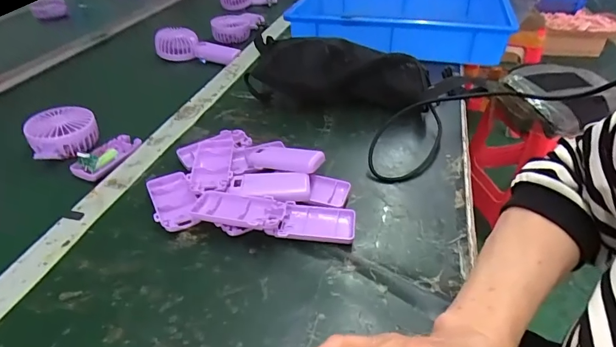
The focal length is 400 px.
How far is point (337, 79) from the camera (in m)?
0.594
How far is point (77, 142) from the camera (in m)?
0.543
